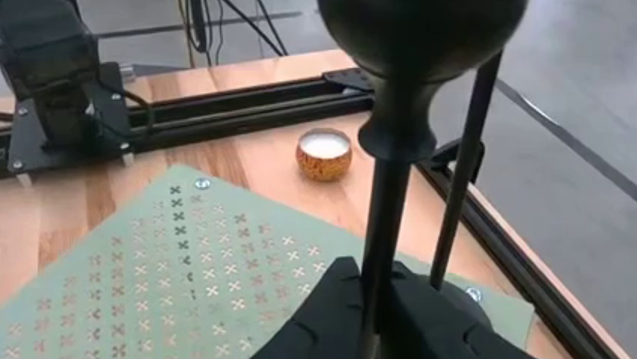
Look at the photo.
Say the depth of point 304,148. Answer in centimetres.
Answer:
55.2 centimetres.
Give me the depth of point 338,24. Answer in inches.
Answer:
3.1 inches.
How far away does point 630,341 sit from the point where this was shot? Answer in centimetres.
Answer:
137.8 centimetres.
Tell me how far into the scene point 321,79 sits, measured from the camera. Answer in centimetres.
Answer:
68.7 centimetres.
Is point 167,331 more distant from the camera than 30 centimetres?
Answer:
No.
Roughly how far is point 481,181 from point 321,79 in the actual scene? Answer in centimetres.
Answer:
138.6 centimetres.
